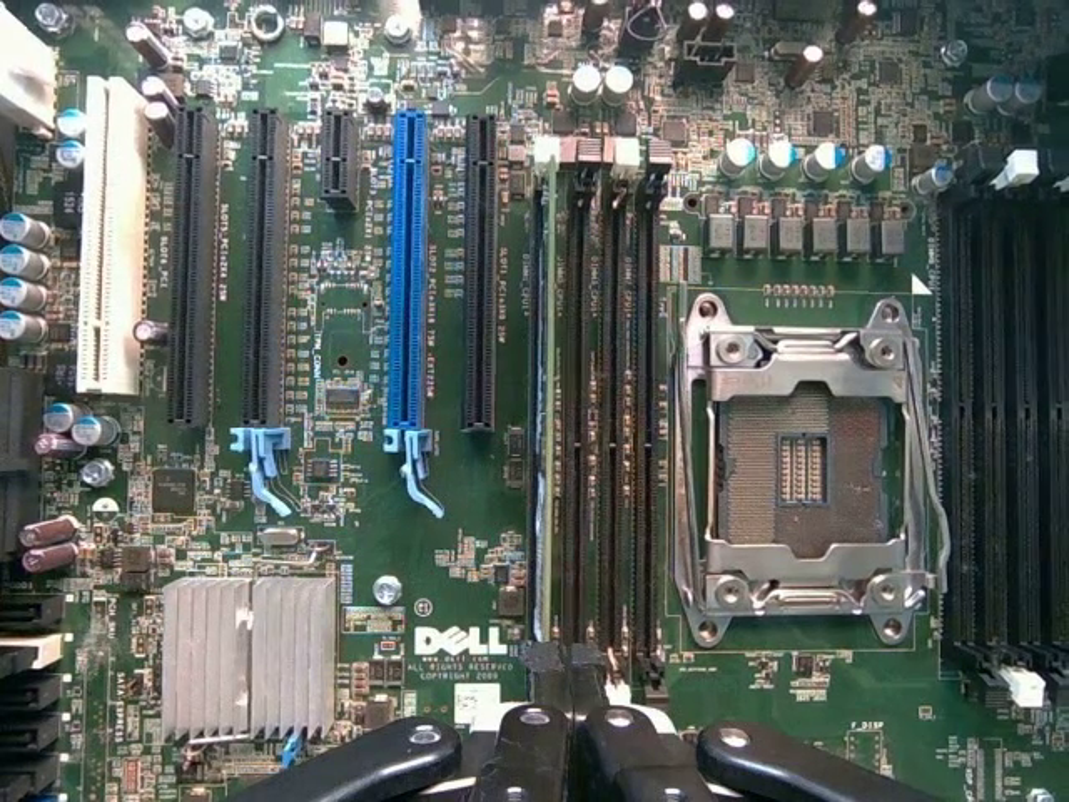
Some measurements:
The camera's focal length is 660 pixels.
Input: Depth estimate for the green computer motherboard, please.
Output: approximately 0.194 m
